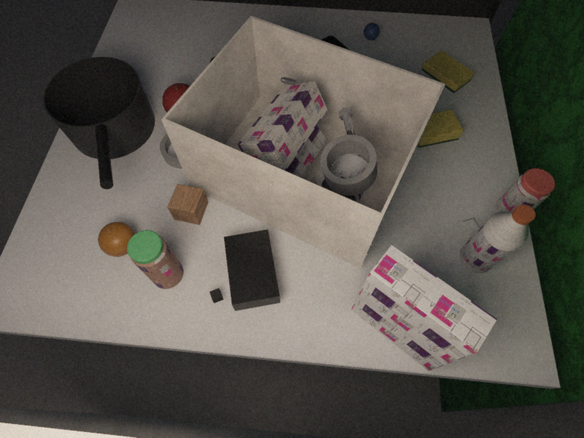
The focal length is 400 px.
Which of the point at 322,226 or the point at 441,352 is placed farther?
the point at 322,226

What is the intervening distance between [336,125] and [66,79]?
61.5 cm

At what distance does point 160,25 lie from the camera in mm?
1112

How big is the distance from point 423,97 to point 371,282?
384 mm

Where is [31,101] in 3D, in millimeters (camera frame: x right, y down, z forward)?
(-1355, -614, 2085)

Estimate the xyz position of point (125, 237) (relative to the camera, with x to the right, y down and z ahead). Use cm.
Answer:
(-31.6, 3.5, 75.9)

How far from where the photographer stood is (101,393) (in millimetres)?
1446

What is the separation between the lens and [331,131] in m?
0.937

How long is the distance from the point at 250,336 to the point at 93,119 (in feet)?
2.110

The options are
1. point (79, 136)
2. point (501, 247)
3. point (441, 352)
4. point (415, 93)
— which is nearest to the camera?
point (441, 352)

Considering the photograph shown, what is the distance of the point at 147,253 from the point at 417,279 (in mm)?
418

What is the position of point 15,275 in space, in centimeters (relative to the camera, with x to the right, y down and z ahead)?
(-53.9, 11.0, 78.1)

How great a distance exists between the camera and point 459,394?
1274 mm

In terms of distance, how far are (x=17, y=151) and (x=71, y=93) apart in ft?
4.303

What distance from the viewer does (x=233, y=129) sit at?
92.8 cm

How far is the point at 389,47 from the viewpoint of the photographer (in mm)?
1072

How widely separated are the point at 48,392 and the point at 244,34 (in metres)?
1.426

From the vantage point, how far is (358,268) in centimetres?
78.7

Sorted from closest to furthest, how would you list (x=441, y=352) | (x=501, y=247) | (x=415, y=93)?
(x=441, y=352), (x=501, y=247), (x=415, y=93)

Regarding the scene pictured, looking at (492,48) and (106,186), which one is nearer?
(106,186)

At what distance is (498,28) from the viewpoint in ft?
7.666

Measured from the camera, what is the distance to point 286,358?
27.94 inches
